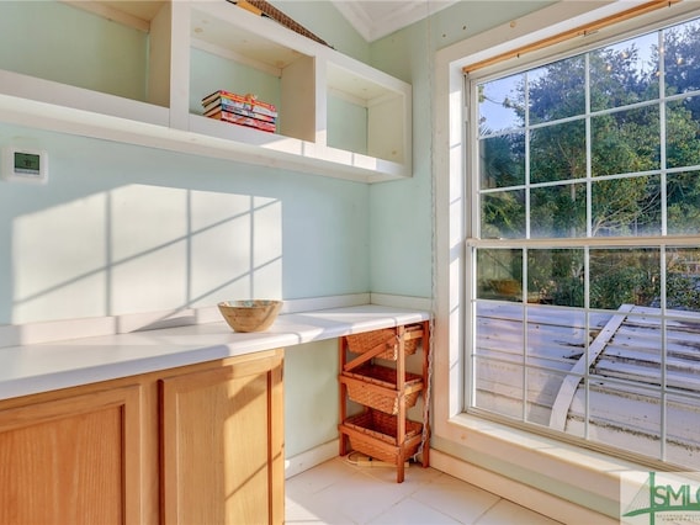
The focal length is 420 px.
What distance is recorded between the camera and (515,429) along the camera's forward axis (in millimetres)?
2153

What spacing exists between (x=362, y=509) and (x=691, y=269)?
5.73ft

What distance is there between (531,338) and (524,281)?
292 millimetres

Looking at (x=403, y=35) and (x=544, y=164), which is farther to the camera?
(x=403, y=35)

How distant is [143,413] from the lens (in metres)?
1.30

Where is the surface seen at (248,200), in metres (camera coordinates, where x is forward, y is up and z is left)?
(2.11, 0.32, 0.51)

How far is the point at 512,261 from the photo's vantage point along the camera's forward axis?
86.4 inches

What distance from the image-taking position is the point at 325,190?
2452 millimetres

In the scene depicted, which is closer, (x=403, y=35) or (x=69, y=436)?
(x=69, y=436)

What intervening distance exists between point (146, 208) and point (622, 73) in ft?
7.11

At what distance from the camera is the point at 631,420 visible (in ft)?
5.96

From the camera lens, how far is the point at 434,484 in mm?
2169

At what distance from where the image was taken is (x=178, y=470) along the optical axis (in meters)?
1.38

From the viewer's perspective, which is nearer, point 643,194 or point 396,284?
point 643,194

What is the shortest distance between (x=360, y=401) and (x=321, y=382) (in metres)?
0.25

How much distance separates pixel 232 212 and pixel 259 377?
33.7 inches

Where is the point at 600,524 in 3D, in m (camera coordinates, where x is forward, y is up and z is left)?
(1.76, -1.11, -1.07)

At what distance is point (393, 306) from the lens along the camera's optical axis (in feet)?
8.37

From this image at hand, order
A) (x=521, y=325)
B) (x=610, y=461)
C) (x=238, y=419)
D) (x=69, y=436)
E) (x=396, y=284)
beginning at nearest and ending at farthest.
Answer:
(x=69, y=436)
(x=238, y=419)
(x=610, y=461)
(x=521, y=325)
(x=396, y=284)

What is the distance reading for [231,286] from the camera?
205 cm

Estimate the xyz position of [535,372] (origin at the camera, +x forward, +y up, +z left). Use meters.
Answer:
(2.11, -0.56, -0.95)

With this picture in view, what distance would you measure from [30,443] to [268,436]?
2.51 feet

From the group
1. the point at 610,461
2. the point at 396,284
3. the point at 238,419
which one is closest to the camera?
the point at 238,419
